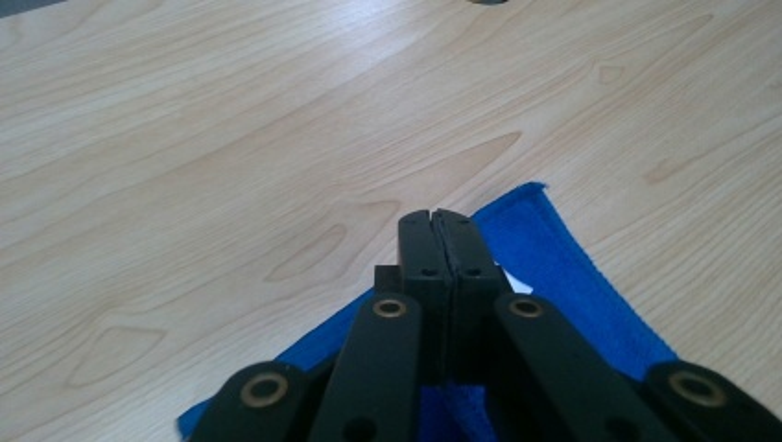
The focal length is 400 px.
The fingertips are 1.8 inches off the work surface.
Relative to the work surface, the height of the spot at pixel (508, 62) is 0.0 inches.
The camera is 5.8 inches above the work surface.
